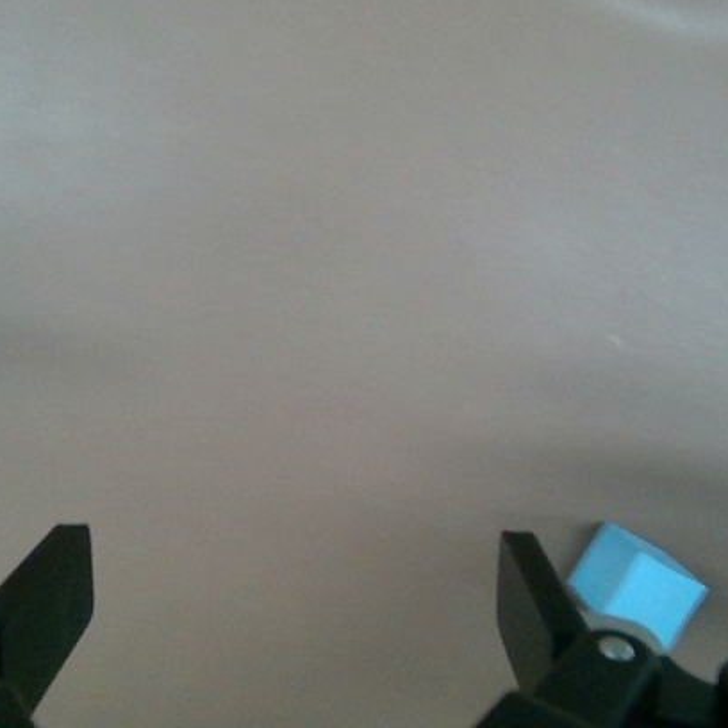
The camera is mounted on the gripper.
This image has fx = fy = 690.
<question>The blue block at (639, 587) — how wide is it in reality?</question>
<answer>5.7 cm</answer>
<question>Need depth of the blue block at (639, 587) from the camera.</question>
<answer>51.2 cm</answer>
